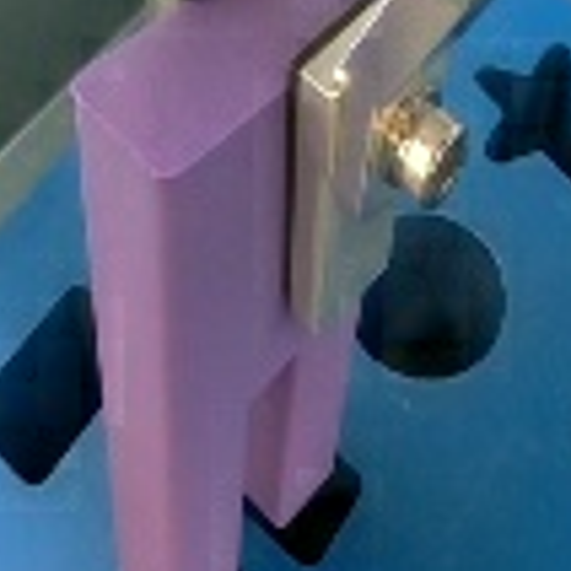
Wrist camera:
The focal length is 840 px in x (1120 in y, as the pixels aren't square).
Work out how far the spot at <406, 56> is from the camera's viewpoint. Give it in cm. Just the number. 11.9
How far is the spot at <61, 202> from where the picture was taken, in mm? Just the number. 249
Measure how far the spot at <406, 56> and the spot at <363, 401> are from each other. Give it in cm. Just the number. 10.4
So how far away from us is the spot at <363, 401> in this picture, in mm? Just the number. 212
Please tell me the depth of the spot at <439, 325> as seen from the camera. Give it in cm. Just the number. 26.5
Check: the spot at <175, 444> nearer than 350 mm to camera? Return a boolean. true
